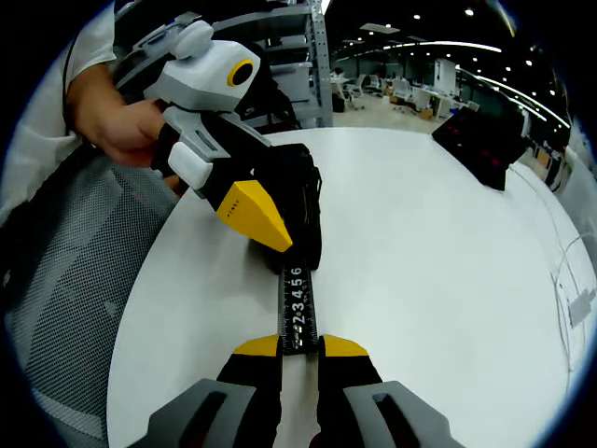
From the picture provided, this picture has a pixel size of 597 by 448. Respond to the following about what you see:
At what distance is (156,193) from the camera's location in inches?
9.65

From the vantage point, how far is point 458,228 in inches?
6.90

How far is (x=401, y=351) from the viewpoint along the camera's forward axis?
11.0 centimetres

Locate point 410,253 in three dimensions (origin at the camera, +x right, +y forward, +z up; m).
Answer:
(0.101, 0.162, -0.015)

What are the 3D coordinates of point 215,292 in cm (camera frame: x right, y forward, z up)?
(-7.4, 15.4, -4.8)

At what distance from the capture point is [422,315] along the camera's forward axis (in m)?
0.12

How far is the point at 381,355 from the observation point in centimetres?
11.1

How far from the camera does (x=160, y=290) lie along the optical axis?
15.6 centimetres

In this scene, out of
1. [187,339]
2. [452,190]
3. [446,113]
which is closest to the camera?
[187,339]

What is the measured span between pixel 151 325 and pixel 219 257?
10.0 cm

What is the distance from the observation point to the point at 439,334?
0.363ft

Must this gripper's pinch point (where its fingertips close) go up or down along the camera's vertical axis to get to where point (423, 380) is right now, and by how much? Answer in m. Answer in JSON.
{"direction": "down", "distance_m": 0.038}

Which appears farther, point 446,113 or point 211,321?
point 446,113

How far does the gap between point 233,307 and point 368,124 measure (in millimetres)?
2940

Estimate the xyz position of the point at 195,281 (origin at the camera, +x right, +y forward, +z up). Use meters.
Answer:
(-0.099, 0.162, -0.041)

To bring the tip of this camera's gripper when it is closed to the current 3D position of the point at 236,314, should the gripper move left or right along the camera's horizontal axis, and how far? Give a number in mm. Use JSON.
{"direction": "left", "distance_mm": 55}

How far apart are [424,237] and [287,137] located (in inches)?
13.69

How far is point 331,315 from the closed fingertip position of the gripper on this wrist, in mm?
21

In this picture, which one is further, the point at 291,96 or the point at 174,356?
the point at 291,96

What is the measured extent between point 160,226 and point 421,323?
0.34 meters

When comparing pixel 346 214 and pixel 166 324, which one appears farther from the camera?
pixel 346 214

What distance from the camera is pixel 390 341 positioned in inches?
4.57

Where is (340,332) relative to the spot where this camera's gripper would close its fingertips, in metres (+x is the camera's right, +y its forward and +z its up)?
(0.023, 0.000, -0.005)

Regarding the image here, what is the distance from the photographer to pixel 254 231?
0.12 metres

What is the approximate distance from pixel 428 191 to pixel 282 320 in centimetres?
23.9

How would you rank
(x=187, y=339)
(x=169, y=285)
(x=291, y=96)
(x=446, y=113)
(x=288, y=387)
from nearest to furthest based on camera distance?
(x=288, y=387), (x=187, y=339), (x=169, y=285), (x=291, y=96), (x=446, y=113)
